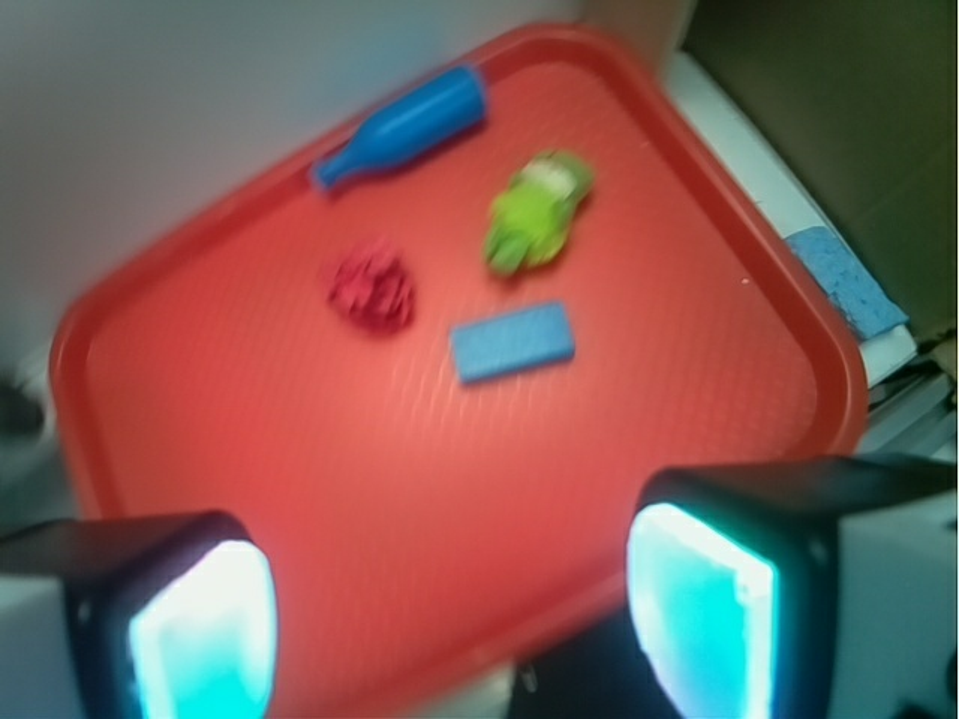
Figure out the length of the blue sponge seen at x=857, y=295. Use cm. Answer in a sentence.
Answer:
I'd say 6.7 cm.
In the real world, how wide is the blue bottle (cm)? Tell me briefly.
Answer:
Maybe 3.2 cm.
How long is the blue bottle in actual size (cm)? Answer in a sentence.
Answer:
It's about 11.3 cm long.
is the green animal thinner than 2.1 cm across
Answer yes or no.
Answer:
No.
Verify: width of the red cloth > 2 cm? Answer yes or no.
Answer:
Yes.
